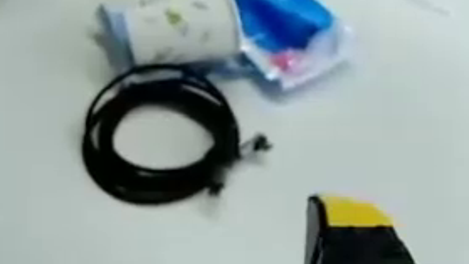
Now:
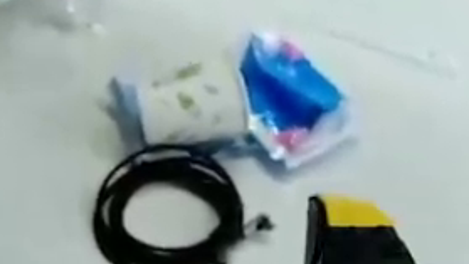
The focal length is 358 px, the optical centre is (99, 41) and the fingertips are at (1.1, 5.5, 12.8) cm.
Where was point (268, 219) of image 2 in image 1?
[265, 139]
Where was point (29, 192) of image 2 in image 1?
[17, 122]
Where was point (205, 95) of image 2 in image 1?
[193, 10]
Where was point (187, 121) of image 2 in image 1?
[175, 39]
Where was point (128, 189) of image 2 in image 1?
[117, 113]
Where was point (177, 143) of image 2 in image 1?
[166, 63]
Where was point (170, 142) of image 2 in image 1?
[159, 61]
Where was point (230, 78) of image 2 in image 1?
out of view
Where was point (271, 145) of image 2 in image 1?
[265, 66]
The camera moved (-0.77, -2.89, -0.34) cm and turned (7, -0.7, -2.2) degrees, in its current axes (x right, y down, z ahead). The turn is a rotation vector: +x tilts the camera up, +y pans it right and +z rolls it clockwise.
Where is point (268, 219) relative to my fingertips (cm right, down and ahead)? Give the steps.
Match in image 1: (265, 139)
Lens distortion: too large to triangulate
Depth ≈ 20.5 cm
Right of the camera ≈ 11.6 cm
Down from the camera ≈ 12.3 cm
Offset = (right, down, depth) − fingertips = (11.6, 12.3, 20.5) − (1.1, 5.5, 12.8) = (10.5, 6.8, 7.7) cm
Is that point where the fingertips would close? no
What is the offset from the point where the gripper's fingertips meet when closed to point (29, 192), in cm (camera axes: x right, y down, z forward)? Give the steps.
Match in image 1: (17, 122)
Lens distortion: too large to triangulate
Depth ≈ 27.2 cm
Right of the camera ≈ -5.8 cm
Down from the camera ≈ 12.4 cm
Offset = (right, down, depth) − fingertips = (-5.8, 12.4, 27.2) − (1.1, 5.5, 12.8) = (-6.9, 6.9, 14.4) cm
Is that point where the fingertips would close? no
